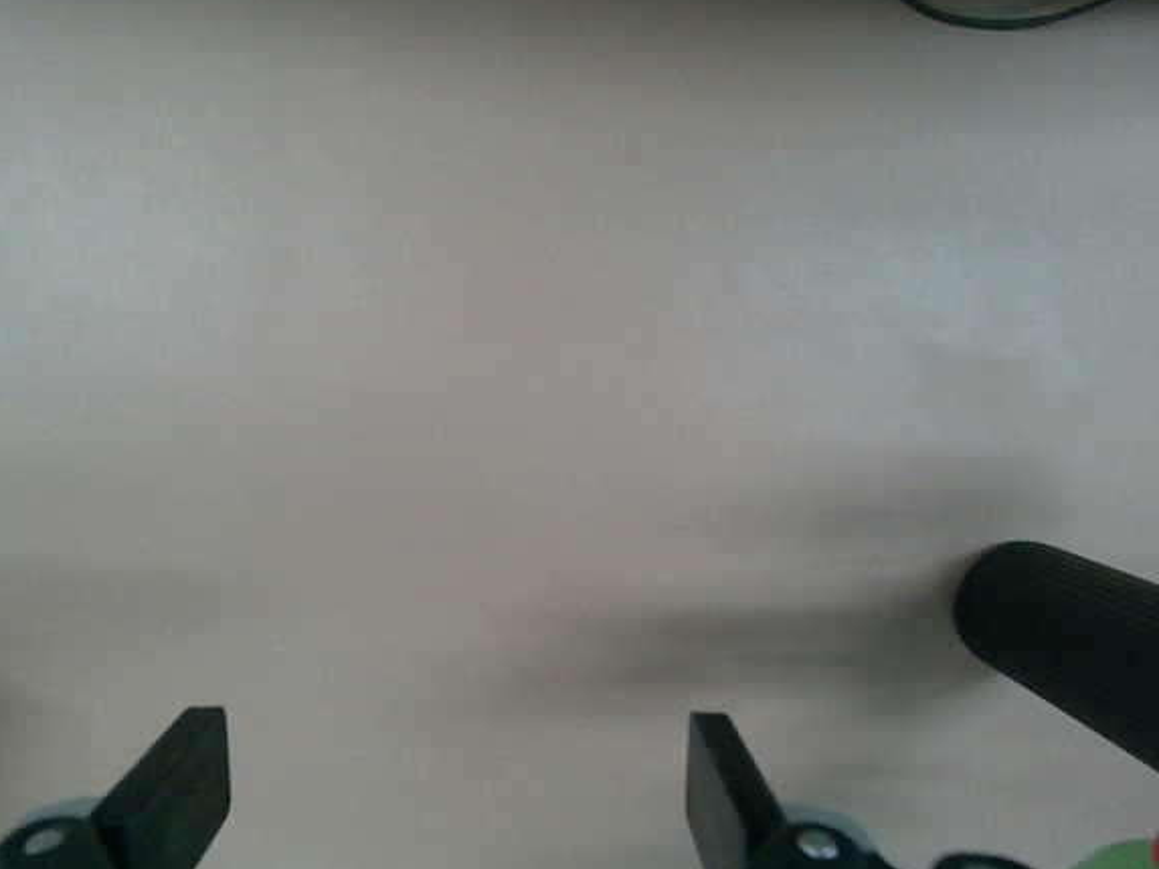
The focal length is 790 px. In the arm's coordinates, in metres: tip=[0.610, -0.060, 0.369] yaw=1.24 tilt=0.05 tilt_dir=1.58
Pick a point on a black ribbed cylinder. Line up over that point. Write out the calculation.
Black ribbed cylinder: pixel (1066, 645)
Spot straight below the gripper: (471, 476)
Gap right in the picture ≈ 0.348 m
Gap up in the picture ≈ -0.090 m
Picture right, in the arm's axes = (cos(yaw), sin(yaw)) = (cos(1.24), sin(1.24)) = (0.325, 0.946)
Picture up, in the arm's axes = (-sin(yaw), cos(yaw)) = (-0.946, 0.325)
Move = gap right * picture right + gap up * picture up = 0.348 * (0.325, 0.946) + (-0.090) * (-0.946, 0.325) = (0.198, 0.300) m
Target = tip + move = (0.610, -0.060) + (0.198, 0.300) = (0.808, 0.240) m
Length of the move = sqrt(0.198^2 + 0.300^2) = 0.359 m
Already lined up (within 0.02 m)? 0.359 >= 0.02, so no
